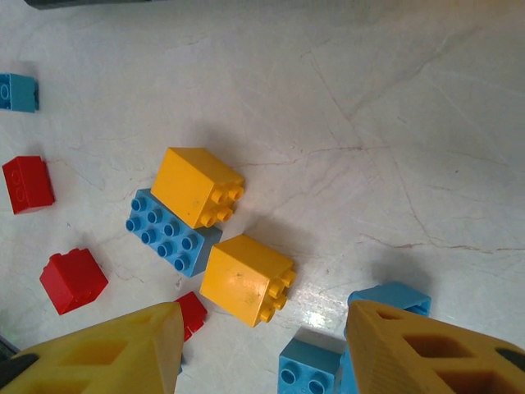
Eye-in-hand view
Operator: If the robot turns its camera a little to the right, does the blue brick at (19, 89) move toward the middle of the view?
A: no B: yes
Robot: A
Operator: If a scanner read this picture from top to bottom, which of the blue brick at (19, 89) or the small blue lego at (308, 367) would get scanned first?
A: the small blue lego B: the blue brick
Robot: B
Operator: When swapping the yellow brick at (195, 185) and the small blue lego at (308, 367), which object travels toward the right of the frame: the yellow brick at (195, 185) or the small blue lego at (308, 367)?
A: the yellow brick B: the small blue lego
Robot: A
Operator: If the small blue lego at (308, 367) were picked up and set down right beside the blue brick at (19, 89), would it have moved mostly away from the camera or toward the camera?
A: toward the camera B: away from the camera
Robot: B
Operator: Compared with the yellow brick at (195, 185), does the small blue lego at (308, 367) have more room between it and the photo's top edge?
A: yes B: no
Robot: A
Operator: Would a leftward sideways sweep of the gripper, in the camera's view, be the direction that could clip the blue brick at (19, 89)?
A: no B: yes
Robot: B
